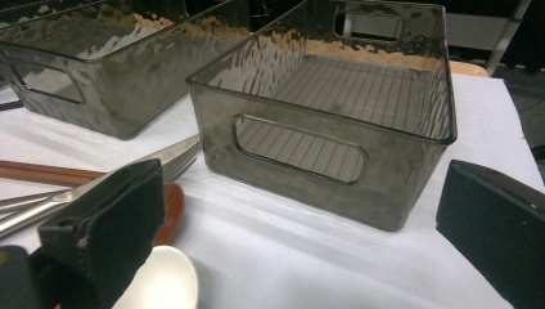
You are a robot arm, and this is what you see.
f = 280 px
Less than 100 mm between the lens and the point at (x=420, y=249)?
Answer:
nope
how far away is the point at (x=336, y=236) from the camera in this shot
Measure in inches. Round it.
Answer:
7 in
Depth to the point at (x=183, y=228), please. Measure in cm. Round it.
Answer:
18 cm
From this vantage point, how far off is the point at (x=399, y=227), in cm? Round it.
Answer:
18 cm
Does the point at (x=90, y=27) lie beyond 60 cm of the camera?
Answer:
nope
